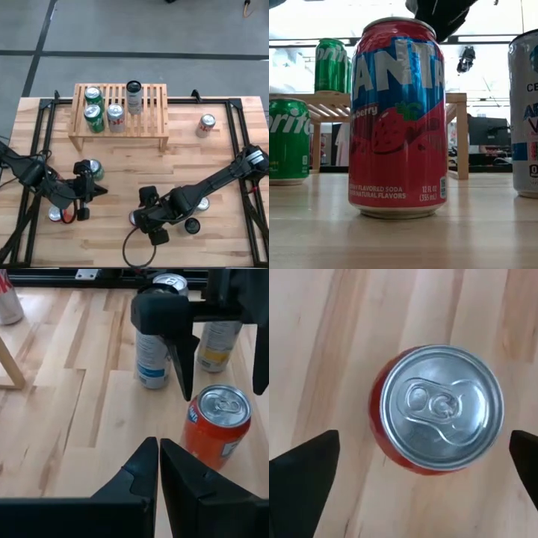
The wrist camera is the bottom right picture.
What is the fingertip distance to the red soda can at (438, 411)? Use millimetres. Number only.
15
